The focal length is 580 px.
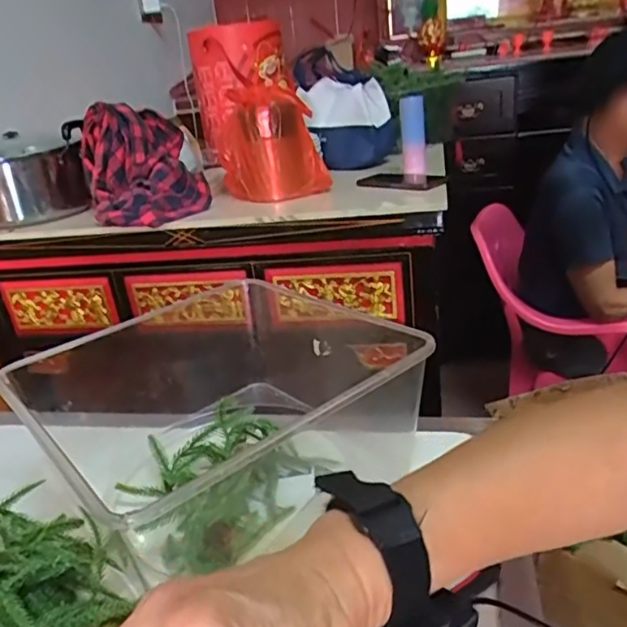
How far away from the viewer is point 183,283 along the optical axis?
1111 mm

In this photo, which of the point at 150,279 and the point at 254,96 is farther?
the point at 150,279

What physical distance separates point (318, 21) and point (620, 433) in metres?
2.411

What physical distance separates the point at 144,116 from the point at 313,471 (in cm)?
88.1

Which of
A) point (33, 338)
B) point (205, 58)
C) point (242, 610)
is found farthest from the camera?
point (205, 58)

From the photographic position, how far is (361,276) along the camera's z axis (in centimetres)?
103.9

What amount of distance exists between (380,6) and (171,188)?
4.248 ft

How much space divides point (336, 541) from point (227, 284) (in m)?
0.879

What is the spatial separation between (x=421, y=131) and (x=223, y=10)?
178.4 centimetres

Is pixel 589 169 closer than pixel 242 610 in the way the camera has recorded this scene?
No

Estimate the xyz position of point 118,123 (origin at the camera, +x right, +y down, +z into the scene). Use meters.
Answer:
(-0.372, -0.363, 1.103)

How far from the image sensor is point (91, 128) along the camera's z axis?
1.116 m

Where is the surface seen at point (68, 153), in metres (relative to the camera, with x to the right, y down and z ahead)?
(-0.478, -0.311, 1.124)

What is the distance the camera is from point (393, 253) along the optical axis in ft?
3.271

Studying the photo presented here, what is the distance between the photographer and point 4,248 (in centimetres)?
112.6

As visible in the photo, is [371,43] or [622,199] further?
[371,43]

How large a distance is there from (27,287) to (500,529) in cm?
114.1

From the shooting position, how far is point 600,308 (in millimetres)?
1290

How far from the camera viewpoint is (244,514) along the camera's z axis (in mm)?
514

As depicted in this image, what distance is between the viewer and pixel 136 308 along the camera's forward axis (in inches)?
44.91

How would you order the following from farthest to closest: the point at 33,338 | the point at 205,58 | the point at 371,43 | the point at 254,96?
the point at 371,43 > the point at 205,58 > the point at 33,338 > the point at 254,96

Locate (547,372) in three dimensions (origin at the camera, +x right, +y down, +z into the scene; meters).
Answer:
(0.612, 0.154, 1.510)

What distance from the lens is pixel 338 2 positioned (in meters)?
2.144
